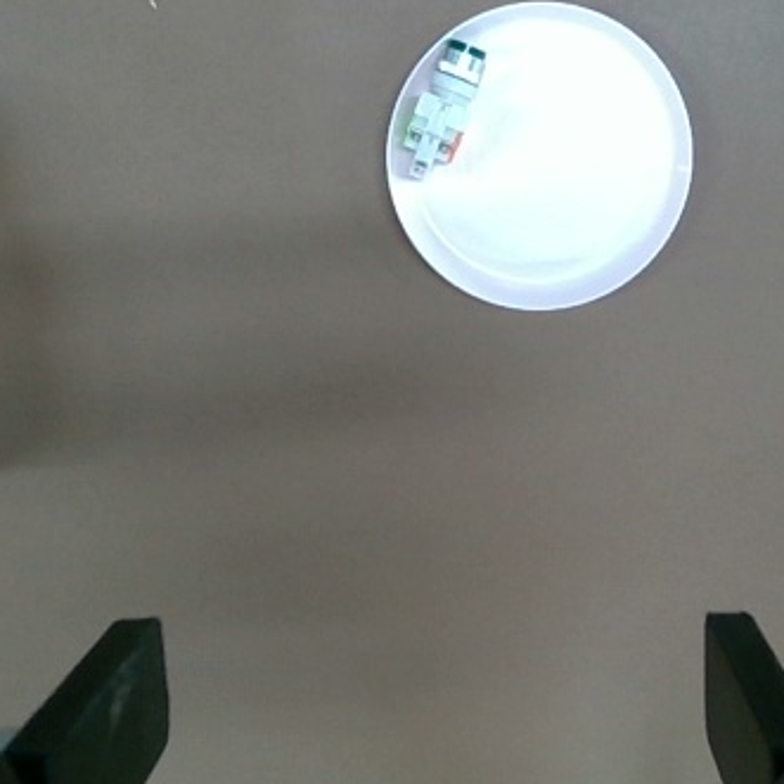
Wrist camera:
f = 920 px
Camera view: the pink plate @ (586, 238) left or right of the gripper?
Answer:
right
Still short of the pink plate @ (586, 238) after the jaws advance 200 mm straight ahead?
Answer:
yes
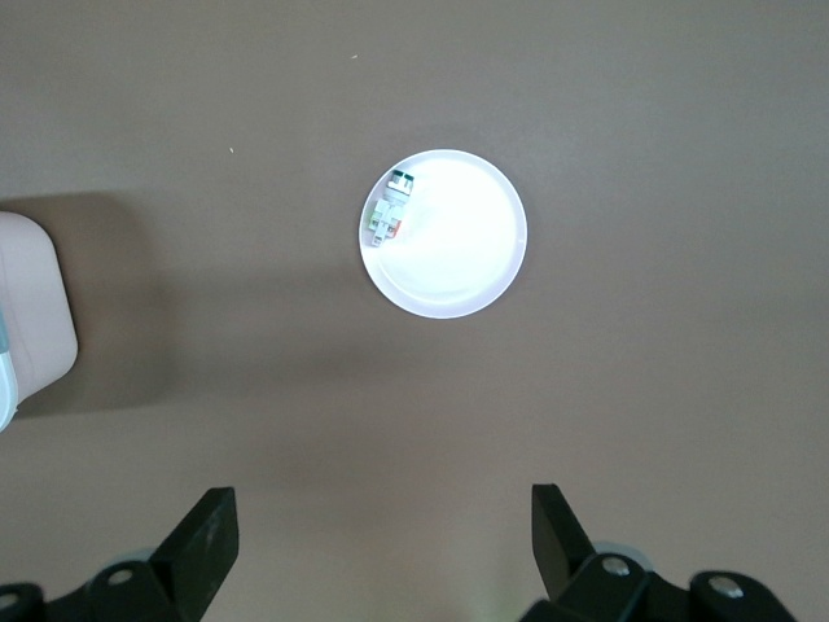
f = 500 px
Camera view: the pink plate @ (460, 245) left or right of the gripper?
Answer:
right
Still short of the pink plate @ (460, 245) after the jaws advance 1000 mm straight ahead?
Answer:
no
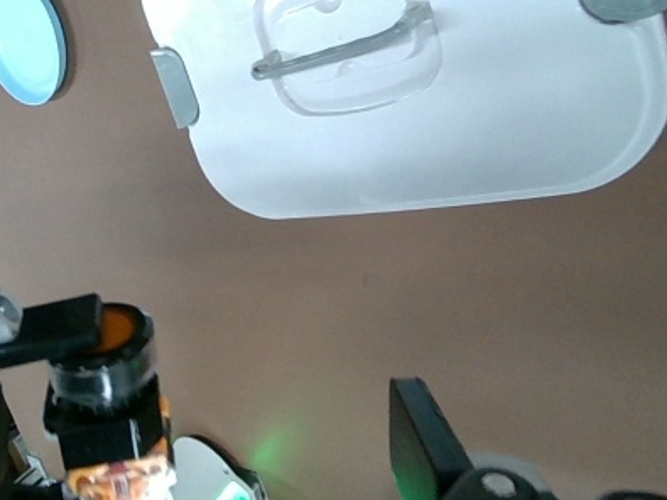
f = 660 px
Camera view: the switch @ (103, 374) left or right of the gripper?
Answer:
left
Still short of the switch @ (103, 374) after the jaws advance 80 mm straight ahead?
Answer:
yes
